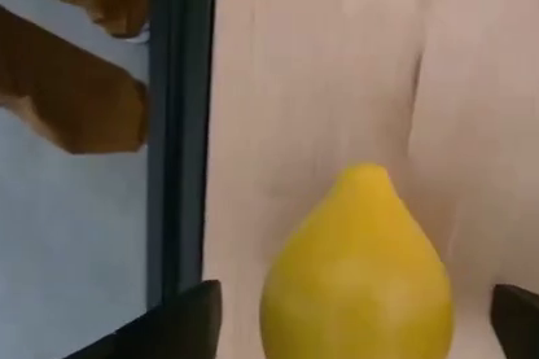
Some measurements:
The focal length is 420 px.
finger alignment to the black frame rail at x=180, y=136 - left by 48 mm and up by 39 mm
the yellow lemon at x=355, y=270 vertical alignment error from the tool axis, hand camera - up by 19 mm
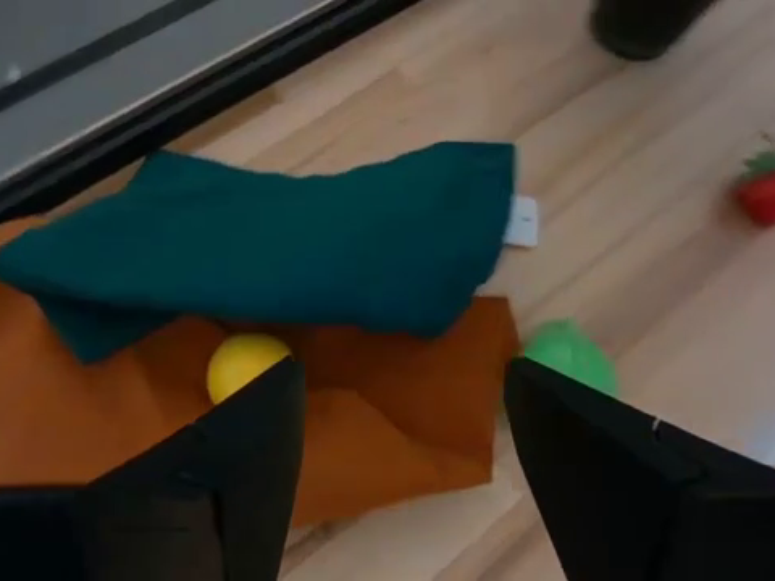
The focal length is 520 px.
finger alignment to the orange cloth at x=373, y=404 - left by 4 mm and down by 91 mm
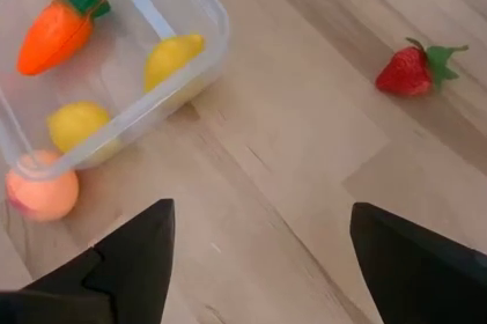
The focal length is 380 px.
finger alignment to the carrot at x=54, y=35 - left by 143 mm and up by 40 mm
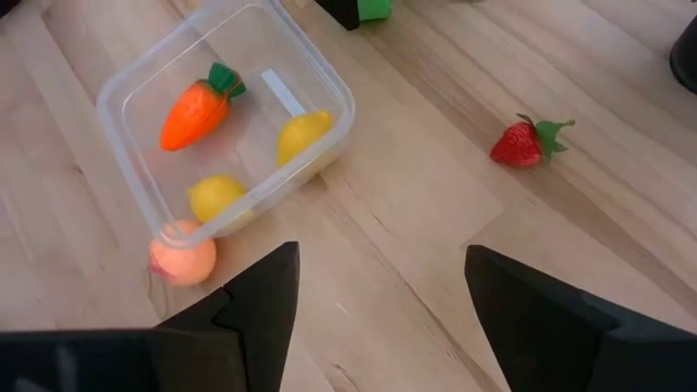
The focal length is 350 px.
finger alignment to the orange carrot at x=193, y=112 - left by 142 mm and up by 19 mm
